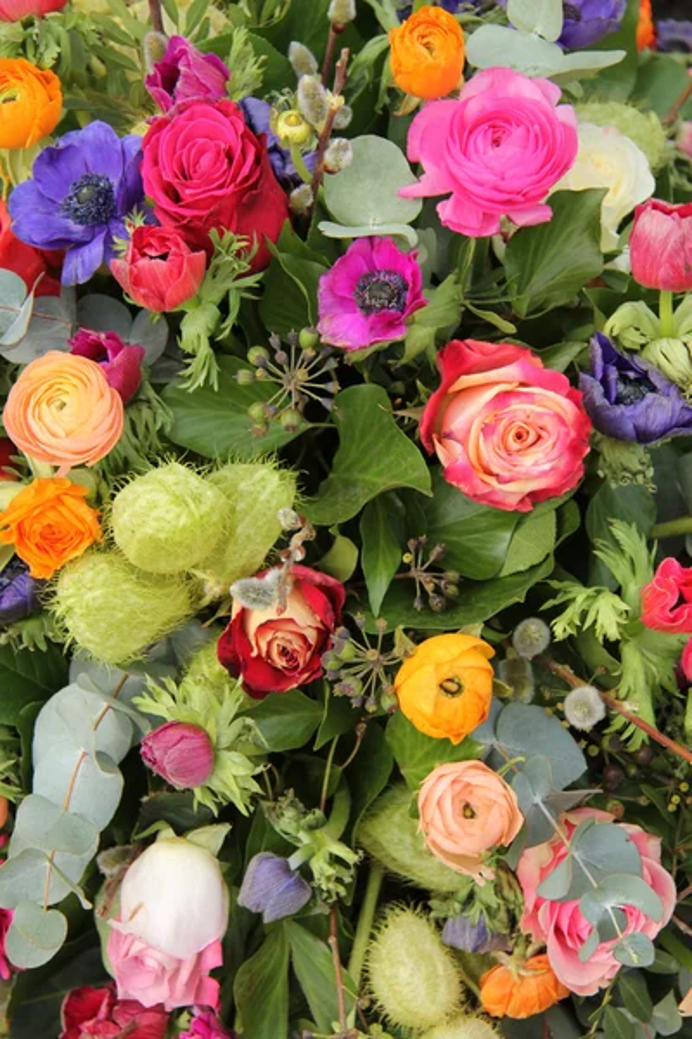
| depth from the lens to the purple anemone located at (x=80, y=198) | 24.9 inches |
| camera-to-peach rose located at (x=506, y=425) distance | 23.3 inches |
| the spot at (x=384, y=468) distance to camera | 24.4 inches |
